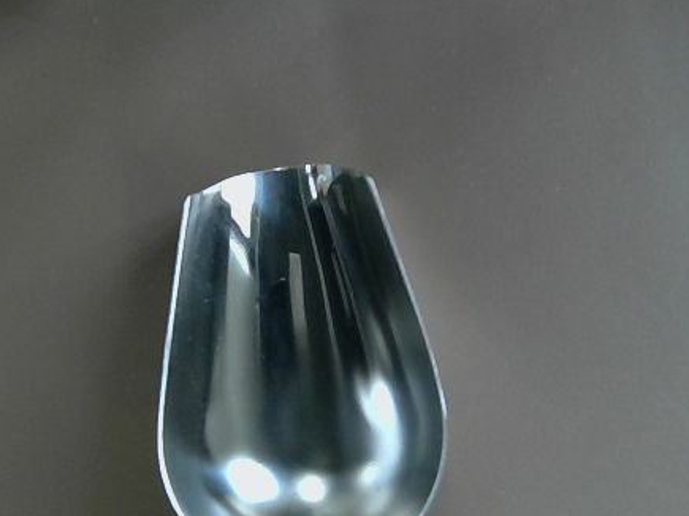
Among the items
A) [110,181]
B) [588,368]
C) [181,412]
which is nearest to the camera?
[181,412]

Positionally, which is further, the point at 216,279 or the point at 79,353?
the point at 79,353

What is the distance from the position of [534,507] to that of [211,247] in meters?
0.16

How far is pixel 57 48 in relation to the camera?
0.31 meters

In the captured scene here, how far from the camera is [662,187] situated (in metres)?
0.28

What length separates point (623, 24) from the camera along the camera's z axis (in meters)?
0.29

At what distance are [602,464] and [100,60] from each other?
0.847ft

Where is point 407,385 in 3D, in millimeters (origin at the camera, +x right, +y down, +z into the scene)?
(22, 45, 258)

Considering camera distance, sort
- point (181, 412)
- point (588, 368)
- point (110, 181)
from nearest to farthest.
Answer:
1. point (181, 412)
2. point (588, 368)
3. point (110, 181)

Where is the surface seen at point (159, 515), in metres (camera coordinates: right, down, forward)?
(-0.075, 0.104, 0.291)

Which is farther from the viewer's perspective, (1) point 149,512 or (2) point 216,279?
(1) point 149,512

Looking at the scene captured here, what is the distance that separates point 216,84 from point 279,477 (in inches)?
6.23

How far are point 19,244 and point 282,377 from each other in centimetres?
13.3

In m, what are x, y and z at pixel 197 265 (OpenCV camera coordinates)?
(-0.053, 0.003, 0.264)

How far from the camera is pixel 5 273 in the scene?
304 millimetres

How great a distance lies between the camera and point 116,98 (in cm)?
30.5

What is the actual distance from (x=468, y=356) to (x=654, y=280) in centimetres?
7.6

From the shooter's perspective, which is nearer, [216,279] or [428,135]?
[216,279]

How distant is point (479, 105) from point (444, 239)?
55 mm

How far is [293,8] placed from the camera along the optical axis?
0.987 ft

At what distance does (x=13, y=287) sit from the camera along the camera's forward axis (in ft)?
0.99

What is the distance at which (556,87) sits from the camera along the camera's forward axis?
0.29 meters

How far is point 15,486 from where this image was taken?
11.71 inches
